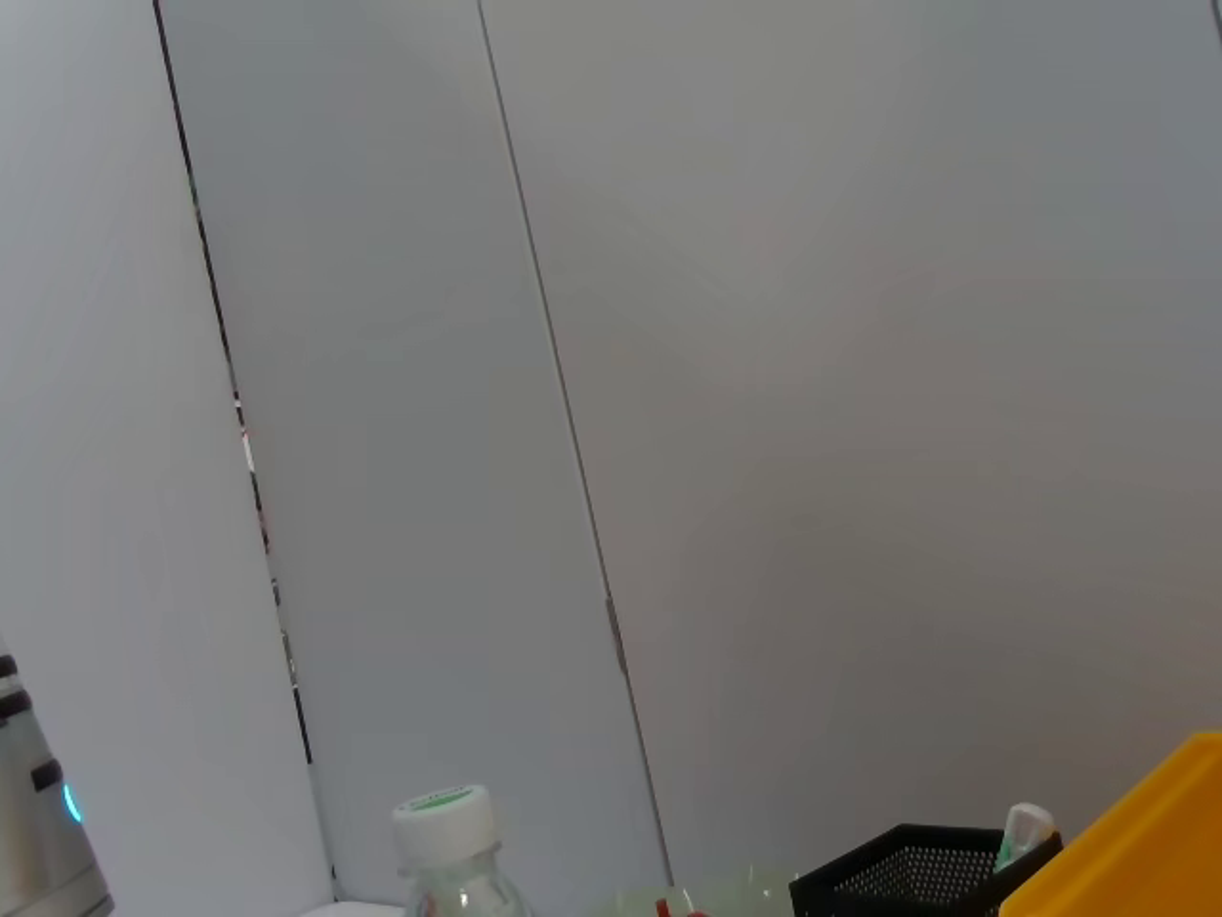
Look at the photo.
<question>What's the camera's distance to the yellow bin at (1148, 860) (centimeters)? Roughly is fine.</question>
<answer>approximately 38 centimeters</answer>
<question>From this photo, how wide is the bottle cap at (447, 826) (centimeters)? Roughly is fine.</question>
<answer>approximately 3 centimeters</answer>
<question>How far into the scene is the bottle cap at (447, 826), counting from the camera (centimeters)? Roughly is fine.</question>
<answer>approximately 36 centimeters</answer>
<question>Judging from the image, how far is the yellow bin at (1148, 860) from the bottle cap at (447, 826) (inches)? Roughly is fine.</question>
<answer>approximately 9 inches</answer>
